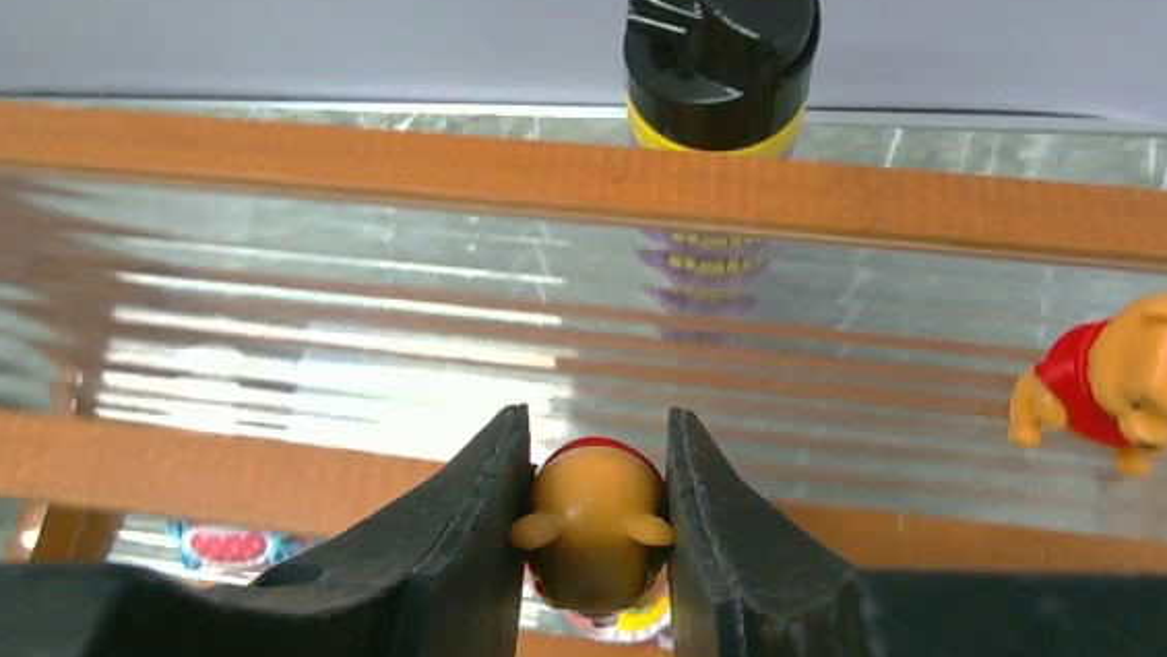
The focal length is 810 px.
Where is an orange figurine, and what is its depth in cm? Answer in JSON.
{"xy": [595, 538], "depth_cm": 11.9}
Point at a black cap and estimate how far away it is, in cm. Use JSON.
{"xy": [723, 7], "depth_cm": 24.0}
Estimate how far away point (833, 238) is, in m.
0.20
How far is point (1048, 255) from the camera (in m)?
0.19
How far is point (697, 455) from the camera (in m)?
0.12
